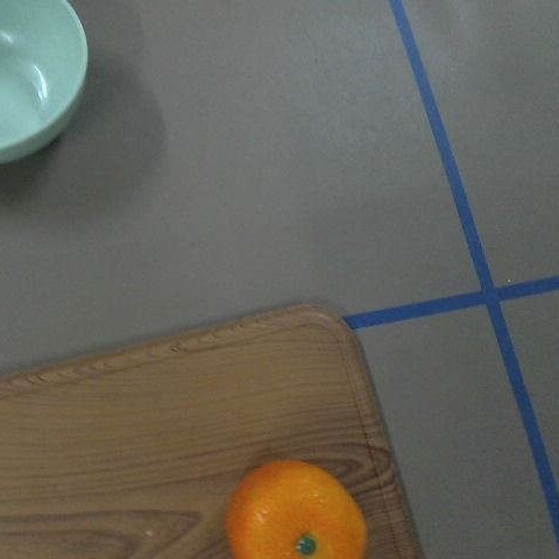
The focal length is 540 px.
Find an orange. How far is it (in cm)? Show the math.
Location: (290, 511)
Opposite edges: (228, 509), (360, 509)
Apparent span = 360 − 228 = 132 px
Physical span ≈ 6.8 cm
Distance = focal length × physical span / apparent span = 540 × 6.8 / 132 = 27.8 cm
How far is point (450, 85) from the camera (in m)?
0.419
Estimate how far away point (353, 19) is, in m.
0.427
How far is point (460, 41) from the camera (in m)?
0.432
